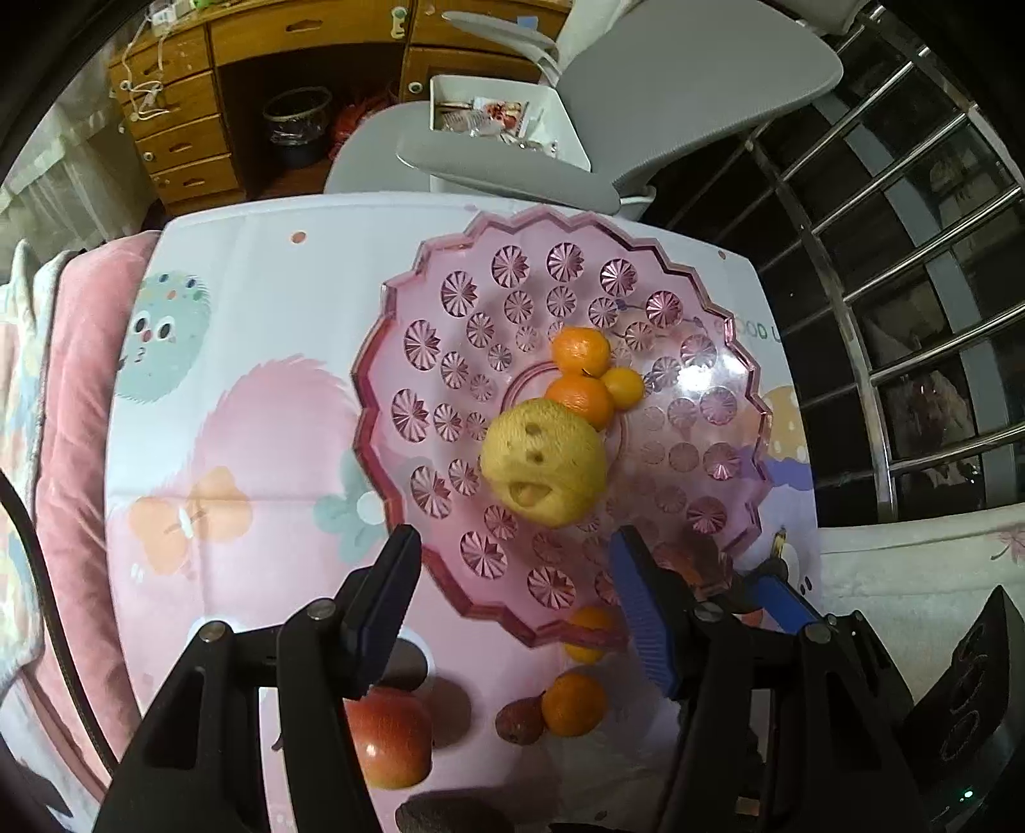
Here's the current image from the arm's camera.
gripper opening for the pear: 7.0 centimeters
depth of the tablecloth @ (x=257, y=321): 23.8 centimeters
measured depth of the pear: 19.4 centimeters
farther from camera (the tray vs the apple): the tray
